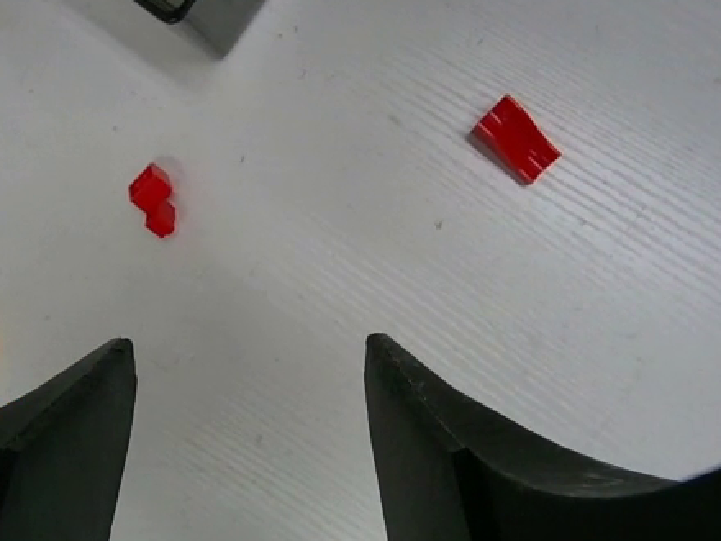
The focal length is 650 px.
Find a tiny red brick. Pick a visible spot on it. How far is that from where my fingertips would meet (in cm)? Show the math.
Where the fingertips would meet: at (249, 352), depth: about 14.9 cm
Tiny red brick: at (507, 131), depth: about 25.2 cm
Ahead = object depth - fingertip depth = 25.2 - 14.9 = 10.3 cm
Right of the fingertips: about 9.7 cm
Down from the fingertips: about -7.3 cm
Distance = sqrt(ahead^2 + right^2 + down^2) = sqrt(10.3^2 + 9.7^2 + (-7.3)^2) = 15.9 cm
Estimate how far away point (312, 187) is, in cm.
27.6
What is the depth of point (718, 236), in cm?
24.7
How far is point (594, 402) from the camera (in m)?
0.259
